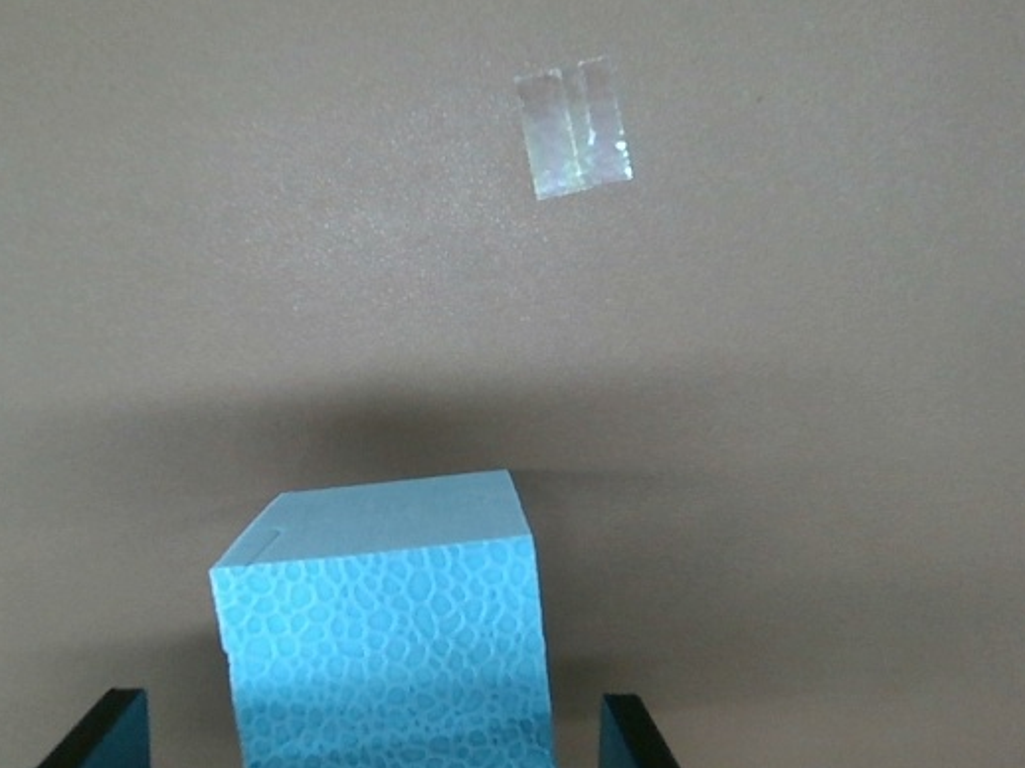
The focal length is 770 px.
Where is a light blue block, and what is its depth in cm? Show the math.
Position in the image: (382, 618)
Edges: (233, 684), (542, 652)
Apparent span = √((542 - 233)² + (684 - 652)²) = 311 px
Actual span ≈ 5.8 cm
Depth = focal length × actual span / apparent span = 770 × 5.8 / 311 = 14.4 cm
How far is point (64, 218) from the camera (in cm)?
19.3
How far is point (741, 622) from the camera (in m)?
0.202
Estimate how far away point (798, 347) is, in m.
0.194
